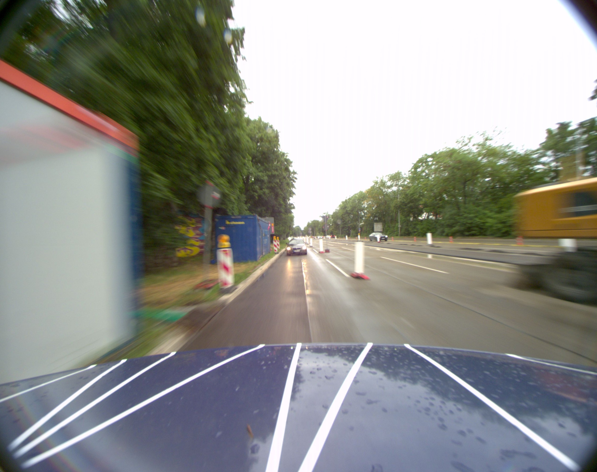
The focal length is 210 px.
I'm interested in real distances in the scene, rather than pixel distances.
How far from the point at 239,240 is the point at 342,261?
20.9 feet

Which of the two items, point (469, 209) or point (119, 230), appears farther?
point (469, 209)

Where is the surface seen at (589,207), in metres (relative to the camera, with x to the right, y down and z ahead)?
(5.34, -0.57, 3.87)

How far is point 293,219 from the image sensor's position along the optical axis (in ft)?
171

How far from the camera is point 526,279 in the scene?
499cm

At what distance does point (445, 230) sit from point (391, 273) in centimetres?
3403

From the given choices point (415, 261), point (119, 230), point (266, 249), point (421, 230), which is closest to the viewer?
point (119, 230)

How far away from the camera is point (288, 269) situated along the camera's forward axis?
35.4 ft

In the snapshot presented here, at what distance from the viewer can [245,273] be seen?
29.0 feet

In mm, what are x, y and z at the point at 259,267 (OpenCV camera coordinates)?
(-2141, 1573, 11165)

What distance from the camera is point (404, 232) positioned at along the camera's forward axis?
47778mm

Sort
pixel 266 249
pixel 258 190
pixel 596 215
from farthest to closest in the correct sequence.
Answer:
pixel 258 190 → pixel 266 249 → pixel 596 215

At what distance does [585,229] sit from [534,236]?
2.76 ft

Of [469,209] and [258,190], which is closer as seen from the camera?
[258,190]

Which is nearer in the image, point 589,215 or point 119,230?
point 119,230

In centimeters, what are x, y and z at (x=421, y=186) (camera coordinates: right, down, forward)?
(2170, -930, 3741)

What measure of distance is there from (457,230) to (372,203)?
93.7ft

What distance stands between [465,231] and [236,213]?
31.8 meters

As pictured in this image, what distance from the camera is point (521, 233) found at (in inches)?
196

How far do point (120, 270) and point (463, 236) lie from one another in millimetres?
40178

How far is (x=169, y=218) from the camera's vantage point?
805cm

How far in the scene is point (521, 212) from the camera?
16.3ft

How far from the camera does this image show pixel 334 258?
50.0 ft
